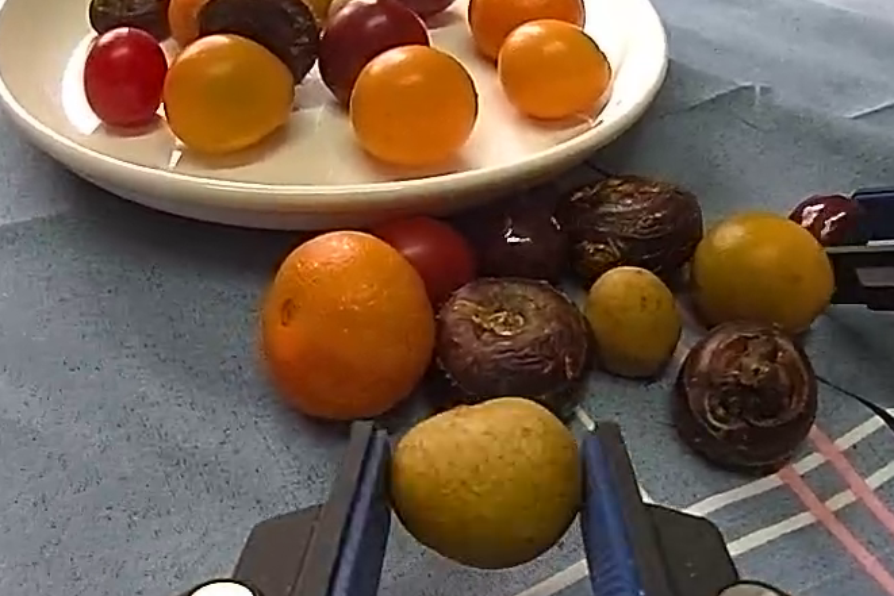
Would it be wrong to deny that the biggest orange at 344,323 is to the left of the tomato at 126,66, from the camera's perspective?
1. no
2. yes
1.
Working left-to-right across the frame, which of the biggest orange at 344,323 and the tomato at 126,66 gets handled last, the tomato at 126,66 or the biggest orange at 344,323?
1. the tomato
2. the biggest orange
2.
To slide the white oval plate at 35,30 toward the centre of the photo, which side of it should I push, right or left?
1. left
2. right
1.
